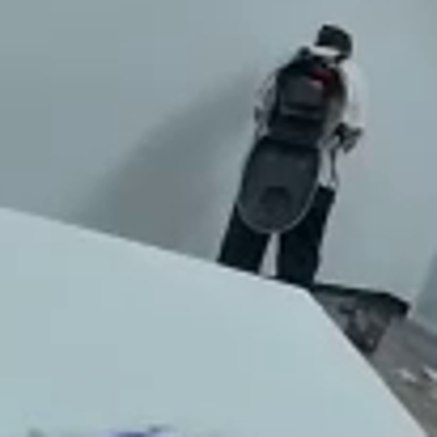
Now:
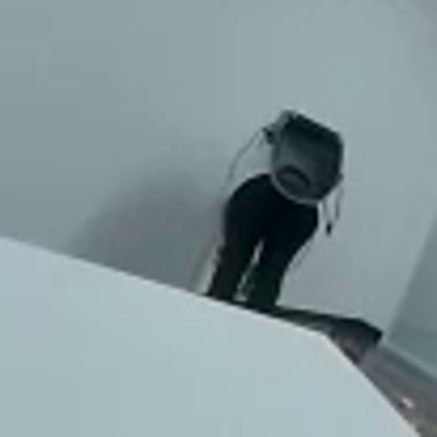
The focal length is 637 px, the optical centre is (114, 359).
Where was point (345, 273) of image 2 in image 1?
[369, 245]
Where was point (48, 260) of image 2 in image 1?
[38, 227]
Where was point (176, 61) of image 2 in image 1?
[190, 37]
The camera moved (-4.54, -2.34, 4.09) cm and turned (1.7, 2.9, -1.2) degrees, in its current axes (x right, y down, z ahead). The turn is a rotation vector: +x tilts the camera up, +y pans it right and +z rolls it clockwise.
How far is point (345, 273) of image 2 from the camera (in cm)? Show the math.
Match in image 1: (369, 245)
Lens distortion: too large to triangulate
Depth by eye ≈ 434.7 cm
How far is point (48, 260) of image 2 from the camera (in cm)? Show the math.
Match in image 1: (38, 227)
Lens distortion: small
With the camera's turn undone = (38, 227) rotated by (-1.7, -2.9, 1.2) degrees = (8, 244)
Shift in x = 8 - 48 = -40 px
Pixels from centre = 8 - 114 = -106 px
Depth = (focal length · move right - pixels from centre · move ahead) / shift = (637 · (-4.54) - (-106) · 4.09) / (-40) = (-2891.98 - (-433.54)) / (-40) = -2458.44 / (-40) = 61.5 cm
